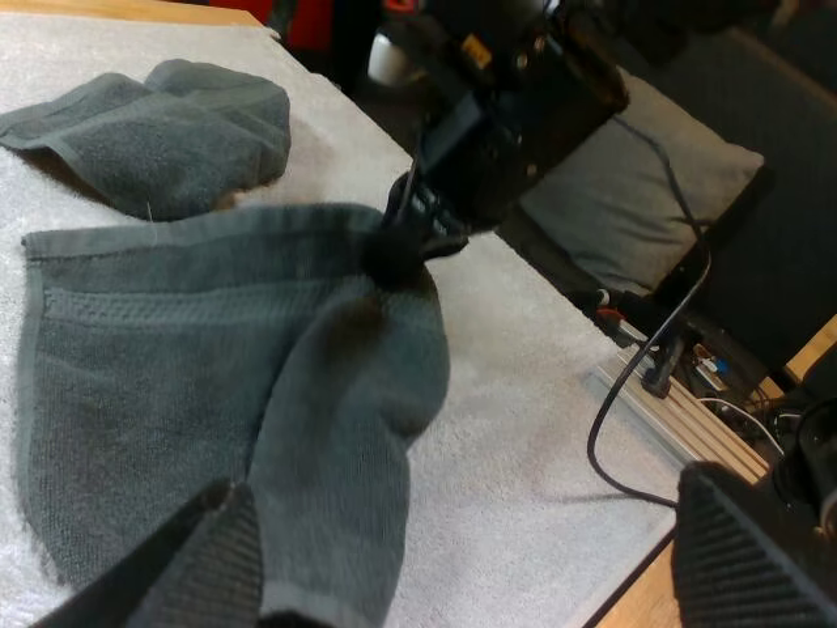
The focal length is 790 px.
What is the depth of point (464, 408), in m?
0.514
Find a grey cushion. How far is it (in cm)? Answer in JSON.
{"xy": [606, 206], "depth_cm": 127.2}
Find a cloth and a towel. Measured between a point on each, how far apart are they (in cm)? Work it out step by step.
Cloth: pixel (181, 140), depth ≈ 55.6 cm
Towel: pixel (202, 349), depth ≈ 44.5 cm
Gap across the image ≈ 15.0 cm
Depth gap = 55.6 − 44.5 = 11.1 cm
Total distance = √(gap across the image² + depth gap²) = √(15.0² + 11.1²) = 18.7 cm
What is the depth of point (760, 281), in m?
1.233
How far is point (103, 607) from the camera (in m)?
0.070
